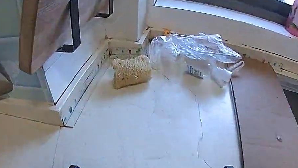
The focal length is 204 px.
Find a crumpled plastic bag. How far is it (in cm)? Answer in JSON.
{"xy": [192, 53], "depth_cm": 44.3}
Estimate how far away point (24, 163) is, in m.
0.295
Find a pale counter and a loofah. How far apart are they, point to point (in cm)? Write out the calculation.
Pale counter: at (143, 129), depth ≈ 36.0 cm
Loofah: at (132, 71), depth ≈ 42.0 cm
Gap across the image ≈ 11.9 cm
Depth gap = 42.0 - 36.0 = 6.0 cm
Straight-line distance = √(gap across the image² + depth gap²) = √(11.9² + 6.0²) = 13.3 cm
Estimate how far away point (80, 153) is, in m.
0.319
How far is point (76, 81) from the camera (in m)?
0.384
